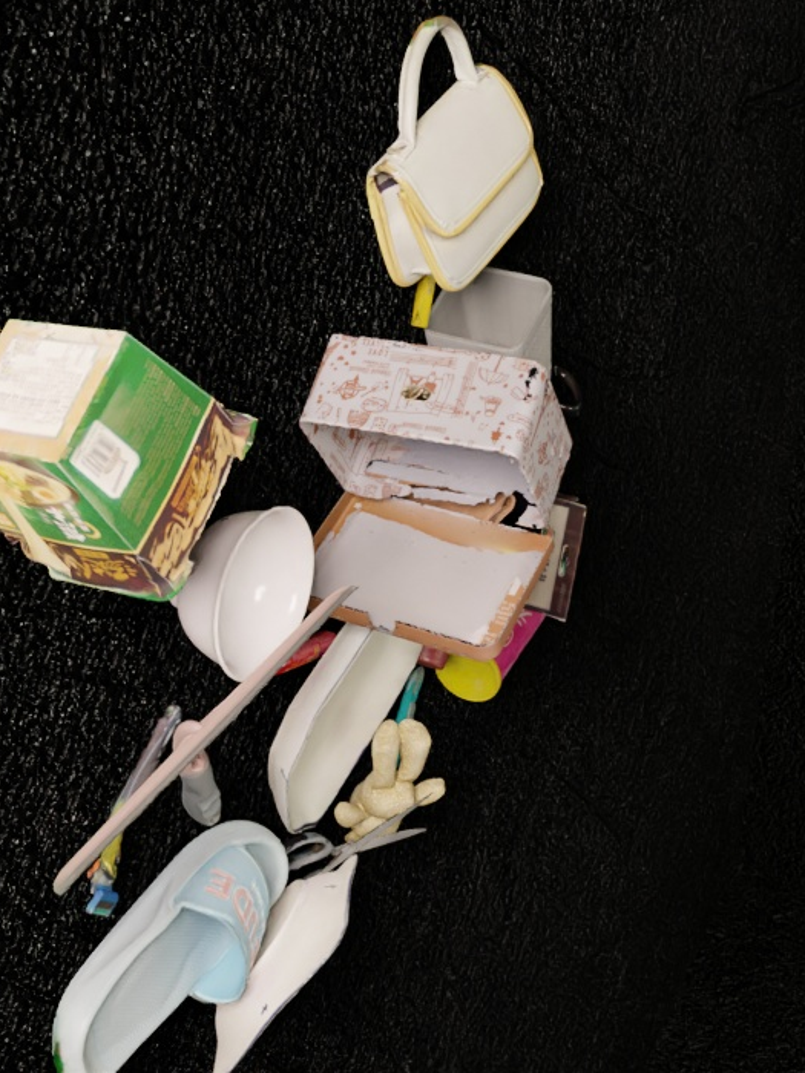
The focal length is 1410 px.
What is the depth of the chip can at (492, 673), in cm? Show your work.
Edge pixels: (439, 682), (553, 613)
Real size across the line of sight ~ 13.7 cm
Size in the image = sqrt((553 - 439)**2 + (682 - 613)**2) = 133 px
Depth = focal length * real size / size in the image = 1410 * 13.7 / 133 = 145.2 cm
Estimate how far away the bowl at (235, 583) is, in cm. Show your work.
Edge pixels: (189, 639), (307, 522)
Real size across the line of sight ~ 11.0 cm
Size in the image = sqrt((307 - 189)**2 + (639 - 522)**2) = 166 px
Depth = focal length * real size / size in the image = 1410 * 11.0 / 166 = 93.4 cm
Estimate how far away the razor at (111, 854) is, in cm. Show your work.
Edge pixels: (166, 707), (96, 916)
Real size across the line of sight ~ 14.4 cm
Size in the image = sqrt((166 - 96)**2 + (916 - 707)**2) = 220 px
Depth = focal length * real size / size in the image = 1410 * 14.4 / 220 = 92.3 cm
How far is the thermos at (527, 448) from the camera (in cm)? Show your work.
Edge pixels: (520, 357), (520, 528)
Real size across the line of sight ~ 15.5 cm
Size in the image = 528 - 357 = 171 px
Depth = focal length * real size / size in the image = 1410 * 15.5 / 171 = 127.8 cm
